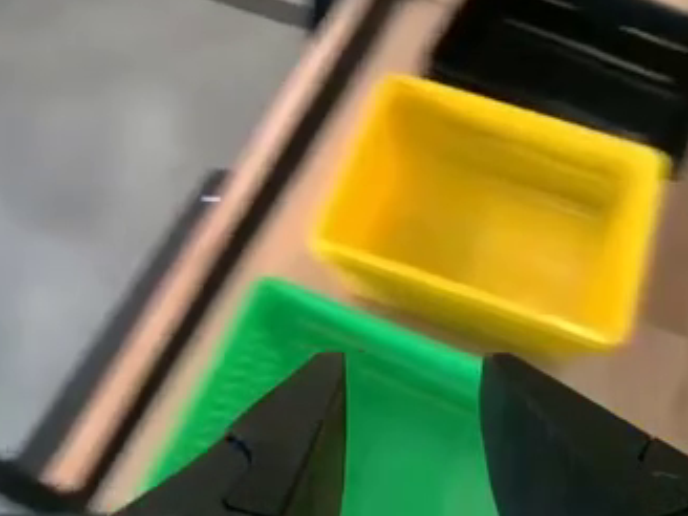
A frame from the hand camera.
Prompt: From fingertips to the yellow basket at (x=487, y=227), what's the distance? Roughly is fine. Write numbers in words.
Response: thirty centimetres

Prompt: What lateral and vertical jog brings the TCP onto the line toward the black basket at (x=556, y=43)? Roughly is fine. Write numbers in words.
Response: right by twelve centimetres, up by four centimetres

